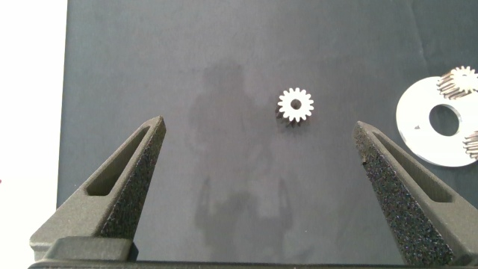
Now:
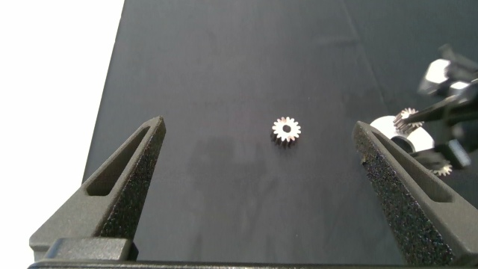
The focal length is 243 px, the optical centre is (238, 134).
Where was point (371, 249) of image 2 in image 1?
[390, 243]
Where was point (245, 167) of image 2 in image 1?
[245, 152]
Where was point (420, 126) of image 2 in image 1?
[473, 92]
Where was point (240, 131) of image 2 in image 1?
[238, 105]
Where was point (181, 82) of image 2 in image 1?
[160, 42]
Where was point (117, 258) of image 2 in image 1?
on the gripper
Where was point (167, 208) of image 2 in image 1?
[157, 204]
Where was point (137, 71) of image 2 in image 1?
[103, 29]
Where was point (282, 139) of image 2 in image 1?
[290, 119]
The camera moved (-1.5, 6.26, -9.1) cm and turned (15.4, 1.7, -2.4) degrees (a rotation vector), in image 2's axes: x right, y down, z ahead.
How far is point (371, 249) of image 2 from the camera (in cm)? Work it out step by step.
In image 1: (390, 243)
Lens distortion: small
Corrected for the turn = (390, 243) rotated by (-15.4, -1.7, 2.4) degrees = (400, 339)
Shift in y = 339 − 249 = 90 px
Pixels from centre = 339 − 134 = 205 px
Depth = (focal length × move down − pixels from centre × move ahead) ÷ shift = (243 × 6.26 − 205 × (-9.1)) ÷ 90 = (1521.18 − (-1865.5)) ÷ 90 = 3386.68 ÷ 90 = 37.6 cm
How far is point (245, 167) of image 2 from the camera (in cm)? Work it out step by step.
In image 1: (245, 152)
Lens distortion: small
Corrected for the turn = (245, 152) rotated by (-15.4, -1.7, 2.4) degrees = (236, 221)
Shift in y = 221 − 167 = 54 px
Pixels from centre = 221 − 134 = 87 px
Depth = (focal length × move down − pixels from centre × move ahead) ÷ shift = (243 × 6.26 − 87 × (-9.1)) ÷ 54 = (1521.18 − (-791.7)) ÷ 54 = 2312.88 ÷ 54 = 42.8 cm
